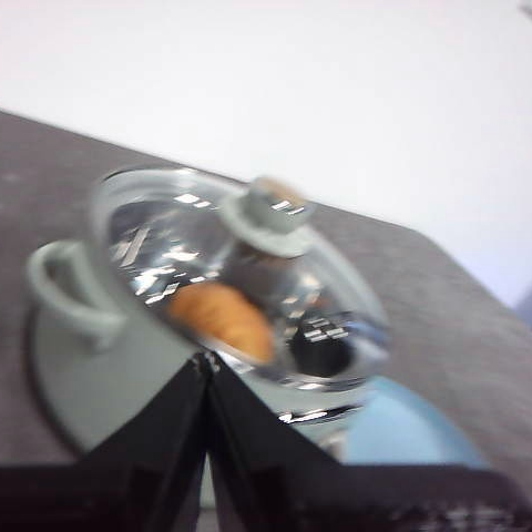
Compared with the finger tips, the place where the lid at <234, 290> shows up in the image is higher.
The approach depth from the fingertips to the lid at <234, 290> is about 23.6 cm.
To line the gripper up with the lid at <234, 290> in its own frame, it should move 2.2 cm to the right and 7.9 cm down.
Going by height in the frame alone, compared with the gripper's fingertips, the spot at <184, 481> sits lower.
